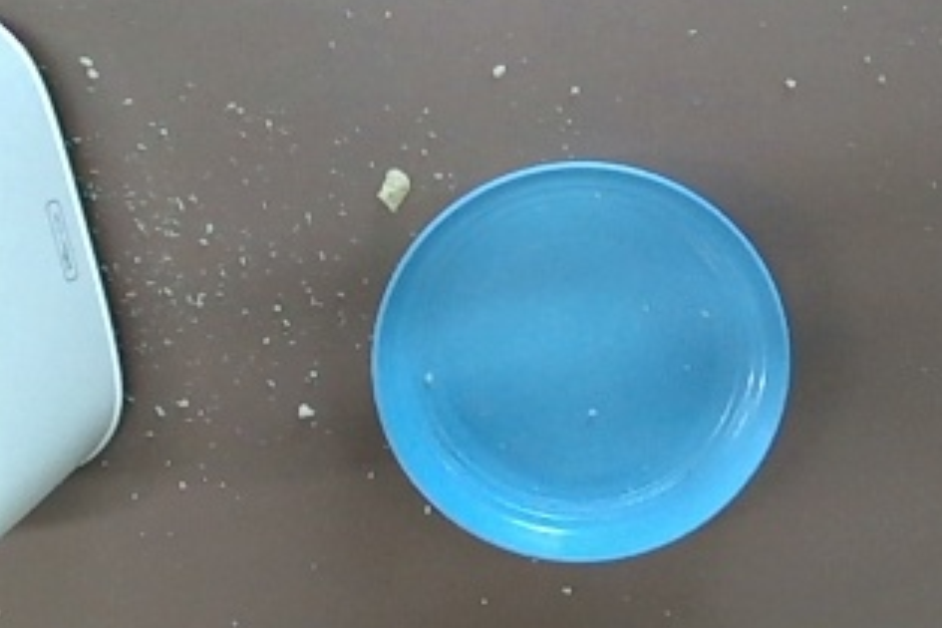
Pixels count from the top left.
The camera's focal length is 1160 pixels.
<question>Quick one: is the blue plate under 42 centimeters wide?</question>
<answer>Yes.</answer>
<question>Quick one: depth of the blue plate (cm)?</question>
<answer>~56.4 centimeters.</answer>
